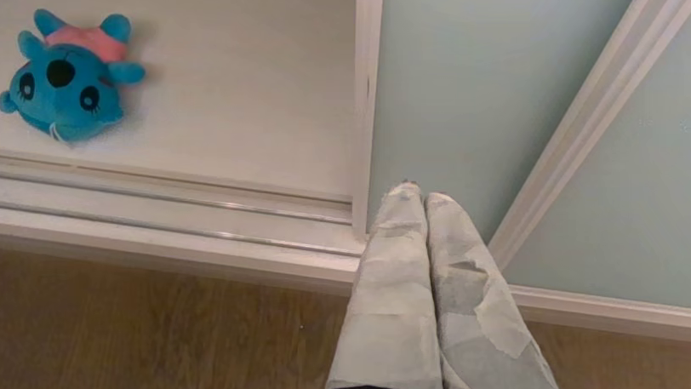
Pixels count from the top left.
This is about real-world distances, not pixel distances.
The segment joining the point at (534,97) and the point at (40,13) has a length of 62 centimetres.
From where the picture was taken, the point at (534,97) is about 40 centimetres away.
The range from the camera to the point at (551,346) is 67 centimetres.
By my estimate, the point at (40,13) is 71 centimetres from the camera.
